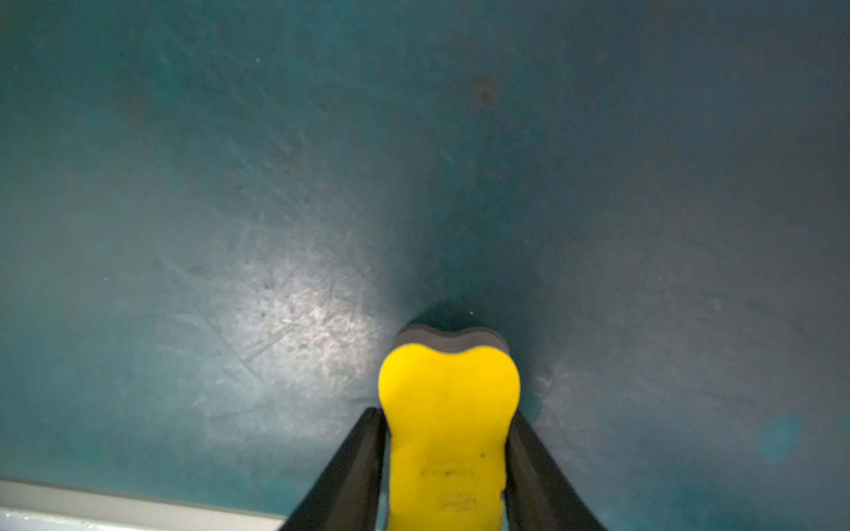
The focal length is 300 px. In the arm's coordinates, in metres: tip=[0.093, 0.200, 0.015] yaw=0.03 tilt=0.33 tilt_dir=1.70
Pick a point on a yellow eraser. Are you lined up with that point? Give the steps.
Yellow eraser: at (448, 377)
Going straight down, the gripper lands at: (445, 433)
Error right in the picture ~ 0.001 m
Error up in the picture ~ 0.025 m
Picture right, in the arm's axes = (cos(yaw), sin(yaw)) = (cos(0.03), sin(0.03)) = (1.000, 0.030)
Picture up, in the arm's axes = (-sin(yaw), cos(yaw)) = (-0.030, 1.000)
Move = error right * picture right + error up * picture up = 0.001 * (1.000, 0.030) + 0.025 * (-0.030, 1.000) = (0.000, 0.025) m
Target = tip + move = (0.093, 0.200) + (0.000, 0.025) = (0.093, 0.225) m
Distance to move = sqrt(0.000**2 + 0.025**2) = 0.025 m
Lined up (within 0.02 m)? 0.025 >= 0.02, so no
